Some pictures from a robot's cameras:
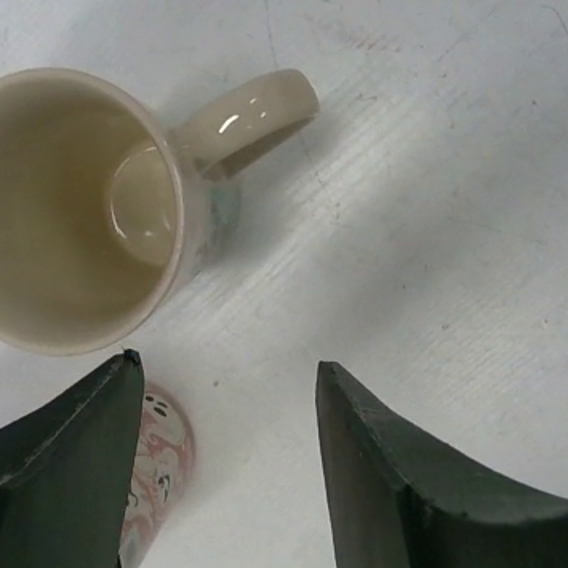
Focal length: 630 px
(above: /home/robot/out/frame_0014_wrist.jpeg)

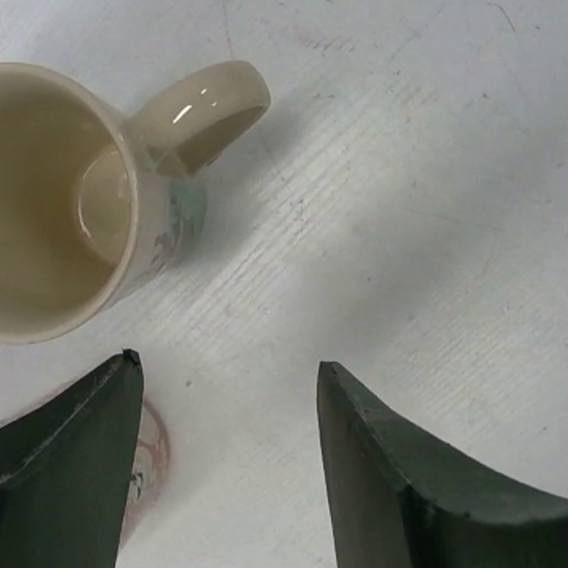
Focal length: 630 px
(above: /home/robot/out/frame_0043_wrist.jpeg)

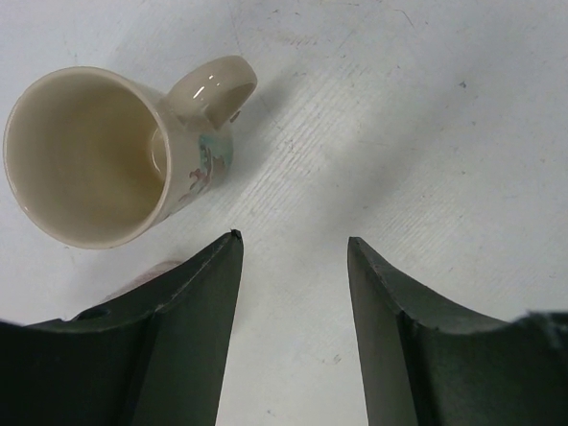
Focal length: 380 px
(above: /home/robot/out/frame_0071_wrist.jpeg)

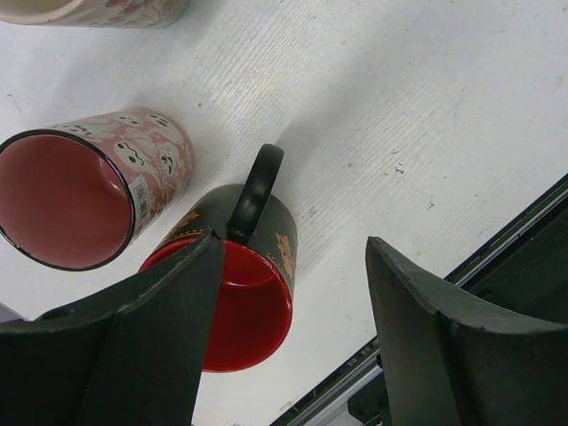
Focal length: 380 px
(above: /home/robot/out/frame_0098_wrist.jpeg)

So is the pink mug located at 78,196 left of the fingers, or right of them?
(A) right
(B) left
(B) left
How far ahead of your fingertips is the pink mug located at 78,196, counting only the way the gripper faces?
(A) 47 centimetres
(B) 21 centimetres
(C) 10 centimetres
(C) 10 centimetres
